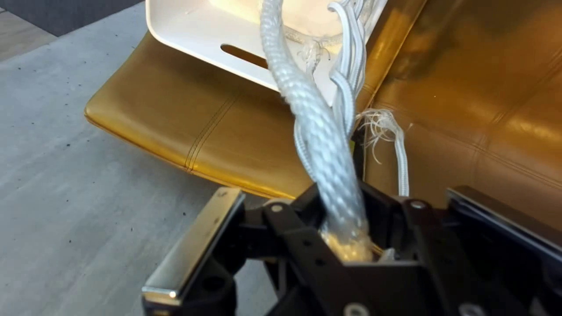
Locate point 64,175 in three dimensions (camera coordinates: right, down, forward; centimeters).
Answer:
(-35.4, 2.9, 53.0)

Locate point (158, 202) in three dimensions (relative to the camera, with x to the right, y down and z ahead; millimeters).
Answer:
(-213, 78, 563)

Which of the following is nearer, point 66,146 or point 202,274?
point 202,274

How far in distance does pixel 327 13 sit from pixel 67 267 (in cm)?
53.4

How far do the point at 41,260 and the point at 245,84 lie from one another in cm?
38.6

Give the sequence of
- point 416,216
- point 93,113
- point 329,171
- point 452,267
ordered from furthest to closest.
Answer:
point 93,113 → point 329,171 → point 416,216 → point 452,267

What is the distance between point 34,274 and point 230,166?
295mm

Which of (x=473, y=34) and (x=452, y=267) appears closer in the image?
(x=452, y=267)

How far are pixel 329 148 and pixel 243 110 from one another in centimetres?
36.9

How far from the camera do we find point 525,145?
0.548m

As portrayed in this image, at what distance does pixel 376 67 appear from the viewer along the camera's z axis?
0.535m

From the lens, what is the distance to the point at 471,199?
124 mm

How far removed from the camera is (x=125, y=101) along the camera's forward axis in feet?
1.515

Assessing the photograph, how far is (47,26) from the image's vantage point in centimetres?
163.5

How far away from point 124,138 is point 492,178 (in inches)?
23.56

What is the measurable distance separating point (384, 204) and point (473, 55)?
18.67 inches

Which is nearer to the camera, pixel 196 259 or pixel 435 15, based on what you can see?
pixel 196 259

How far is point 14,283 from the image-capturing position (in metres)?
0.412

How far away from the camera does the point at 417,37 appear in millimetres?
501

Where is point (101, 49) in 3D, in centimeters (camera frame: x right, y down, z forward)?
(-42.4, -25.9, 76.5)

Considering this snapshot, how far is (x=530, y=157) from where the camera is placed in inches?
21.73

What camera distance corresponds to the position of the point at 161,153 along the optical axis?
44.5cm

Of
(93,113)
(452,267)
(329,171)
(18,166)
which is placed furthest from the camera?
(18,166)
